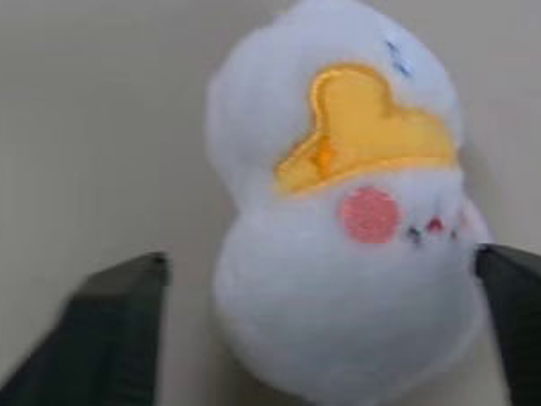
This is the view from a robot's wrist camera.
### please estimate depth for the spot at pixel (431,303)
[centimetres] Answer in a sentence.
The spot at pixel (431,303) sits 10.7 cm from the camera.

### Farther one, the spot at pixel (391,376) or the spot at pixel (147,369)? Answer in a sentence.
Comparing the spot at pixel (147,369) and the spot at pixel (391,376), the more distant object is the spot at pixel (391,376).

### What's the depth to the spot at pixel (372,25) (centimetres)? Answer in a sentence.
From the lens, the spot at pixel (372,25) is about 12.5 cm away.

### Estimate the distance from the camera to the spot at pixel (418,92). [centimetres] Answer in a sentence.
The range from the camera to the spot at pixel (418,92) is 11.9 cm.

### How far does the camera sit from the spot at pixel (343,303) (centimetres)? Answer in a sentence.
The spot at pixel (343,303) sits 10.3 cm from the camera.

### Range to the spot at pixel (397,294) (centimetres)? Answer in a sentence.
The distance between the lens and the spot at pixel (397,294) is 10.4 cm.

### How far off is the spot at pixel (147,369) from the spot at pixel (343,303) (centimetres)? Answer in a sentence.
The straight-line distance between the spot at pixel (343,303) and the spot at pixel (147,369) is 3.2 cm.

